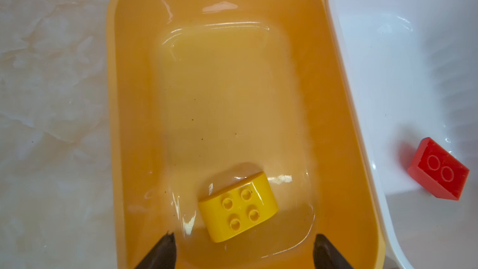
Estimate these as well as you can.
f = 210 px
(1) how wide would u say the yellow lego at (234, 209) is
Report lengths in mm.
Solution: Maybe 34 mm.
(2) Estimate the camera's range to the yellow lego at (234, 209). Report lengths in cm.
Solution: 17.2 cm from the camera.
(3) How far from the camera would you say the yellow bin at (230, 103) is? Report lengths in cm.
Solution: Roughly 20.7 cm.
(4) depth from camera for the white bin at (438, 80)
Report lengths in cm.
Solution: 23.3 cm, roughly.
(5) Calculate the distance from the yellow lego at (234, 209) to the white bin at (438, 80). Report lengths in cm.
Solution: Roughly 25.3 cm in a straight line.
